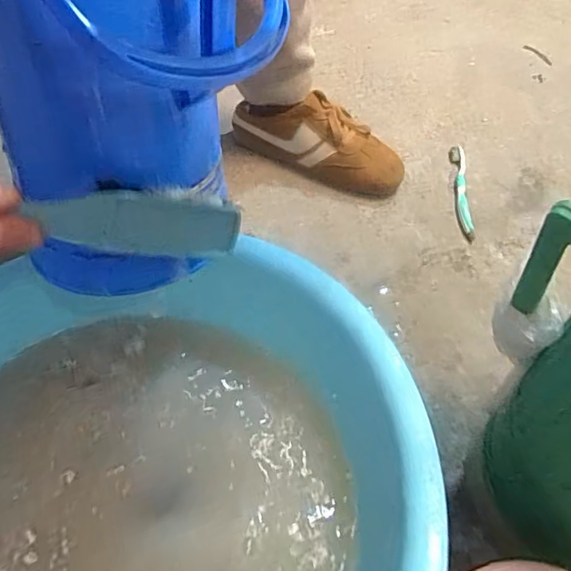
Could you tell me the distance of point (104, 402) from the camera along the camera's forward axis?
0.428 metres

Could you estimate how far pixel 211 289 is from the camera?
0.456 meters

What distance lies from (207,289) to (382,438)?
0.187 meters

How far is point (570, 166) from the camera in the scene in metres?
0.732

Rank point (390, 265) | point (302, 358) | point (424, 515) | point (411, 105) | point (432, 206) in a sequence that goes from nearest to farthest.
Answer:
point (424, 515) → point (302, 358) → point (390, 265) → point (432, 206) → point (411, 105)

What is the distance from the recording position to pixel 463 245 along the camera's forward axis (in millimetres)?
616

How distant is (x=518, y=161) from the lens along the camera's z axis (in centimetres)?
72.9

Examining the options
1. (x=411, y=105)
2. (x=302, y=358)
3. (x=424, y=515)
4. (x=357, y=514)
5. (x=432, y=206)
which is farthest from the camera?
(x=411, y=105)

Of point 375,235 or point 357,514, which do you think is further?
point 375,235

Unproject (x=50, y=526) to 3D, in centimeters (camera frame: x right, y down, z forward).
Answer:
(-14.7, 14.6, 38.3)

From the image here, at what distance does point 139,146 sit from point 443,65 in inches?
30.03

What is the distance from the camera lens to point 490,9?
3.639 ft

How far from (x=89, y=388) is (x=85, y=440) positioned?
0.037 metres

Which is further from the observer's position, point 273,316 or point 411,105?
point 411,105

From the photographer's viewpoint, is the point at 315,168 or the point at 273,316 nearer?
the point at 273,316

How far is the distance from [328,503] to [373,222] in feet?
1.100

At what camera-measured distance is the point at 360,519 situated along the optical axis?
1.290 feet

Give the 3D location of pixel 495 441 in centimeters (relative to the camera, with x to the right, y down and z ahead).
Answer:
(16.7, 11.5, 41.9)

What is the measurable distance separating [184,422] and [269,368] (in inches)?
2.99

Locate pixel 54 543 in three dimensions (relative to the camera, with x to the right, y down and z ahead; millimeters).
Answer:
(-142, 154, 379)

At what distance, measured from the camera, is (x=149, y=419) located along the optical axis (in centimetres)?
42.8

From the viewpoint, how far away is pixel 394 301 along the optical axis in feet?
1.830

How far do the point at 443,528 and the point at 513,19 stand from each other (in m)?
1.177
